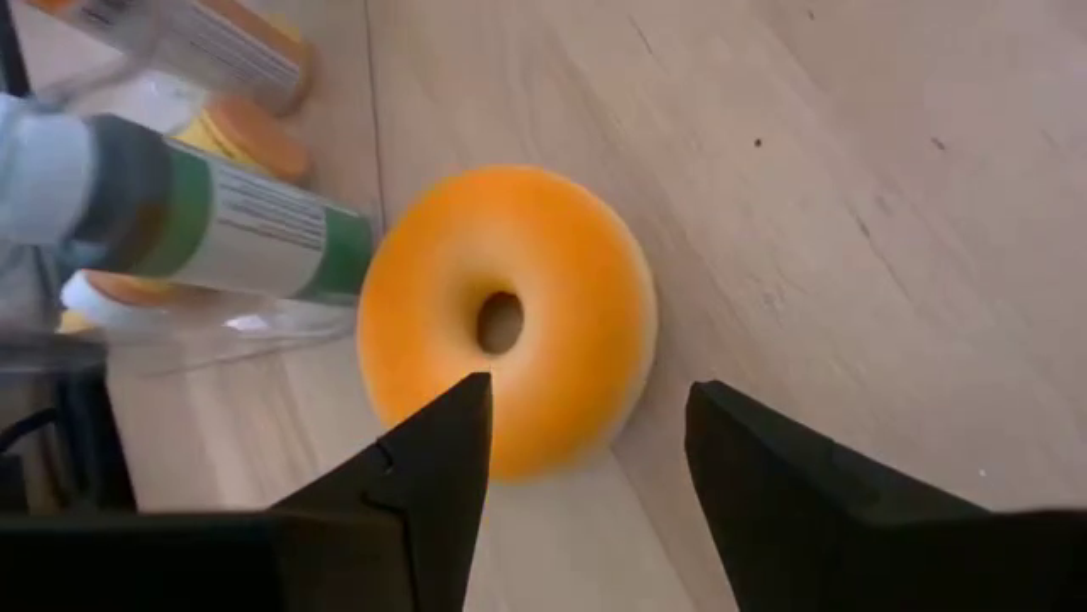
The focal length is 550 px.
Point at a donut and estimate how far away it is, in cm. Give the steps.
Position in the image: (512, 232)
Opposite edges: (375, 253), (643, 383)
Apparent size = √((643 − 375)² + (383 − 253)²) = 298 px
Real size ≈ 8.1 cm
Depth = focal length × real size / apparent size = 550 × 8.1 / 298 = 14.9 cm
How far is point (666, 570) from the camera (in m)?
0.144
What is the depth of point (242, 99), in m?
0.194
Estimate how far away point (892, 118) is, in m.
0.135
